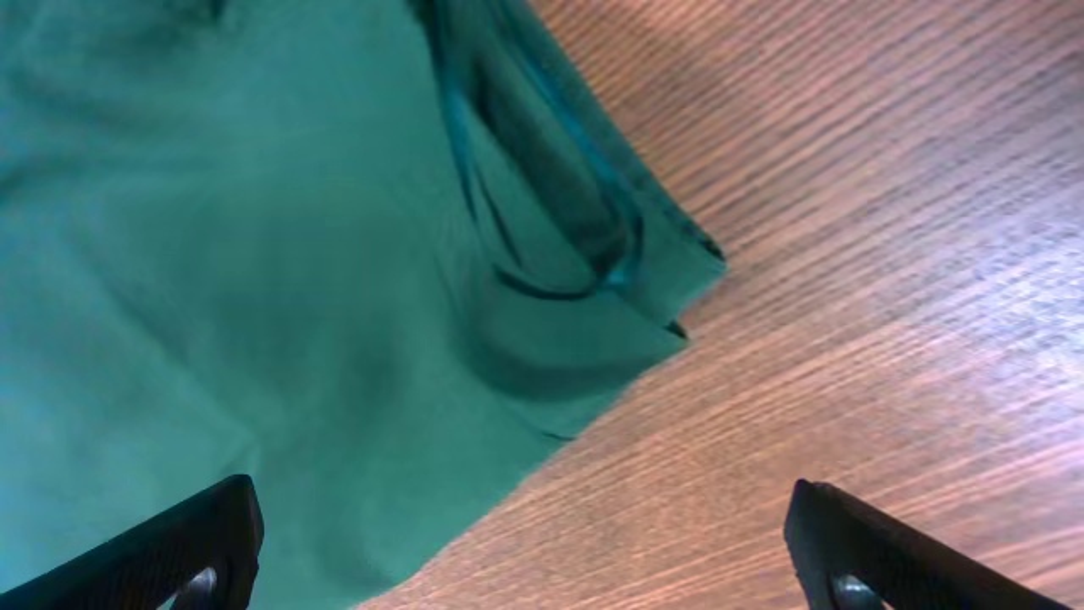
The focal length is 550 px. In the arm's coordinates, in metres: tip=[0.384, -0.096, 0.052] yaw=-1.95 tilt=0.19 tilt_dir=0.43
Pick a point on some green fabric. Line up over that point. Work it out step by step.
Green fabric: pixel (265, 324)
Spot straight below the gripper: (568, 363)
Error right in the picture ≈ -0.093 m
Error up in the picture ≈ 0.006 m
Picture right, in the arm's axes = (cos(yaw), sin(yaw)) = (cos(-1.95), sin(-1.95)) = (-0.370, -0.929)
Picture up, in the arm's axes = (-sin(yaw), cos(yaw)) = (0.929, -0.370)
Move = error right · picture right + error up · picture up = -0.093 · (-0.370, -0.929) + 0.006 · (0.929, -0.370) = (0.040, 0.084) m
New position = tip + move = (0.384, -0.096) + (0.040, 0.084) = (0.424, -0.012) m
Distance to move = √(0.040² + 0.084²) = 0.093 m
Lined up before moving (within 0.02 m)? 0.093 ≥ 0.02, so no
